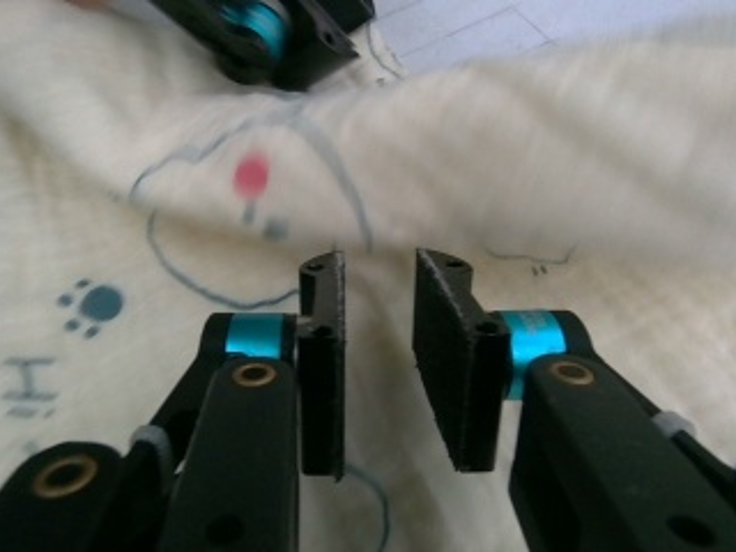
Operator: What depth would a depth sensor at the camera report for the spot at (35, 481) in centimetres? No need to be exact.
Robot: I'd estimate 5 cm.
Operator: From where this photo was taken, how far away is the spot at (594, 371) in centimetres? No need to be exact.
Robot: 7 cm, roughly.
Operator: For my depth test, please say which of the spot at (491, 491) and the spot at (35, 111) is the farther object.
Robot: The spot at (35, 111), I'd say.
Operator: Along the viewing direction, how far away is the spot at (42, 67) in centimetres? No need to be exact.
Robot: Roughly 13 cm from the viewpoint.
Operator: The spot at (491, 491) from the spot at (42, 67), distance in centimetres? No need to be exact.
Robot: ~16 cm
Operator: Say the depth of the spot at (629, 350). Use centimetres. No need to be exact.
Robot: Somewhere near 12 cm.
Operator: Estimate the distance from the camera to the spot at (67, 419). Use centimetres. No need to be exact.
Robot: Close to 11 cm.
